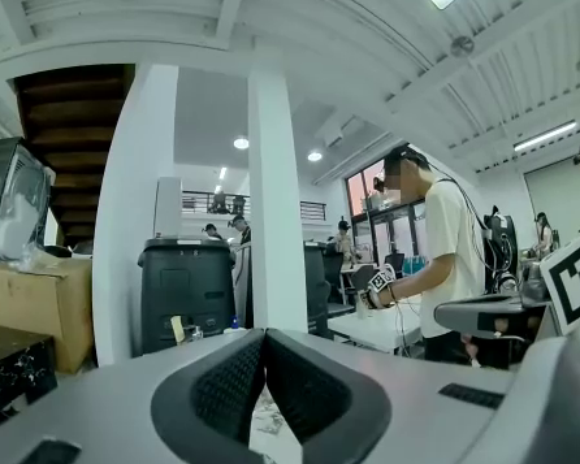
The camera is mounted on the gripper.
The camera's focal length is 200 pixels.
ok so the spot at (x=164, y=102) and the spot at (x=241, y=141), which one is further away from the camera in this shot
The spot at (x=241, y=141)
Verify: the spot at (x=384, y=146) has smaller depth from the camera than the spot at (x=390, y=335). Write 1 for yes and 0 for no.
0
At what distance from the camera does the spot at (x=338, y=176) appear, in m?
Roughly 6.61 metres
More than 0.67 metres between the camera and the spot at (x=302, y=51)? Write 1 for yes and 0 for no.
1
